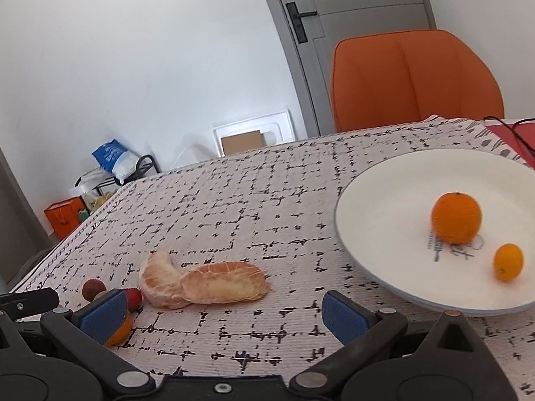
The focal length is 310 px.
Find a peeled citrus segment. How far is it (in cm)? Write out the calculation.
Location: (210, 283)
Edge pixels: (181, 287), (265, 278)
Size in the image = sqrt((265 - 181)^2 + (287 - 278)^2) = 84 px
Real size: about 6.7 cm
Depth = focal length * real size / size in the image = 310 * 6.7 / 84 = 24.7 cm
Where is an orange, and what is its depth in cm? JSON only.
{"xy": [455, 212], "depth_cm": 17.5}
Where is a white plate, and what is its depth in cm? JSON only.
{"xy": [382, 212], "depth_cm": 23.8}
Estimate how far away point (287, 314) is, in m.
0.20
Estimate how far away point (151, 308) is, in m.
0.26
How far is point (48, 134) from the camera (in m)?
2.14
